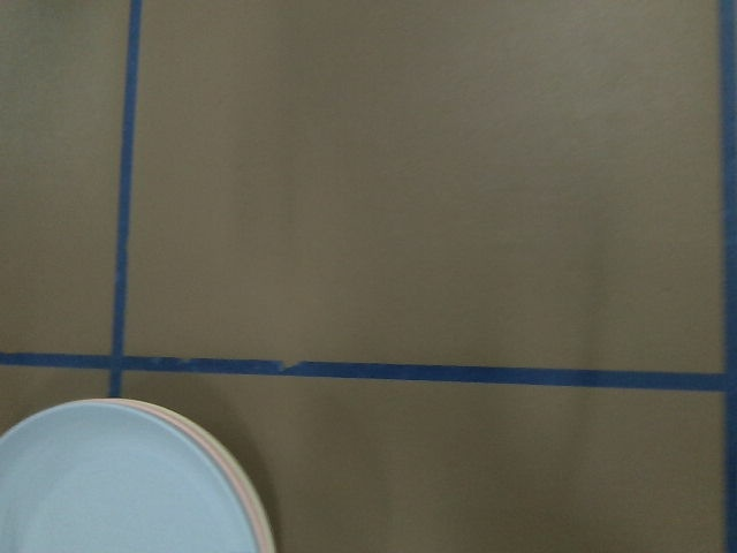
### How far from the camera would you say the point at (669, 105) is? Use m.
0.323 metres

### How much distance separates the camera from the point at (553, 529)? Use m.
0.317 metres

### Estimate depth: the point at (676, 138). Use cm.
32.0 centimetres

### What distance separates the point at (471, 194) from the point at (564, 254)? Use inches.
2.7 inches

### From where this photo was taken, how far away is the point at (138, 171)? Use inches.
15.6 inches

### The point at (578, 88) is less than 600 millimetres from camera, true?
Yes

